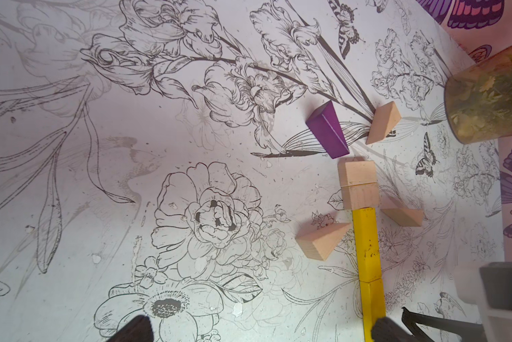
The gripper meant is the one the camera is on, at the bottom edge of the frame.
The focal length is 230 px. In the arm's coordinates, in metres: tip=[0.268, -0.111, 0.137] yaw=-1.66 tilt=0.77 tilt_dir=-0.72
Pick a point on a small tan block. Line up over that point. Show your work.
Small tan block: pixel (386, 119)
Going straight down, the gripper lands at: (192, 277)
Offset right in the image ≈ 0.260 m
Offset up in the image ≈ 0.188 m
Image right, in the arm's axes = (cos(yaw), sin(yaw)) = (cos(-1.66), sin(-1.66)) = (-0.089, -0.996)
Image up, in the arm's axes = (-sin(yaw), cos(yaw)) = (0.996, -0.089)
Move = offset right · image right + offset up · image up = 0.260 · (-0.089, -0.996) + 0.188 · (0.996, -0.089) = (0.164, -0.276) m
New position = tip + move = (0.268, -0.111) + (0.164, -0.276) = (0.432, -0.387) m
Length of the move = √(0.164² + (-0.276)²) = 0.321 m
Lined up before moving (within 0.02 m)? 0.321 ≥ 0.02, so no
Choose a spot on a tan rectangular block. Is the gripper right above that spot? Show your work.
Tan rectangular block: pixel (359, 196)
Going straight down, the gripper lands at: (192, 277)
Offset right in the image ≈ 0.211 m
Offset up in the image ≈ 0.082 m
Image right, in the arm's axes = (cos(yaw), sin(yaw)) = (cos(-1.66), sin(-1.66)) = (-0.089, -0.996)
Image up, in the arm's axes = (-sin(yaw), cos(yaw)) = (0.996, -0.089)
Move = offset right · image right + offset up · image up = 0.211 · (-0.089, -0.996) + 0.082 · (0.996, -0.089) = (0.063, -0.217) m
New position = tip + move = (0.268, -0.111) + (0.063, -0.217) = (0.331, -0.328) m
Length of the move = √(0.063² + (-0.217)²) = 0.226 m
Lined up (within 0.02 m)? 0.226 ≥ 0.02, so no
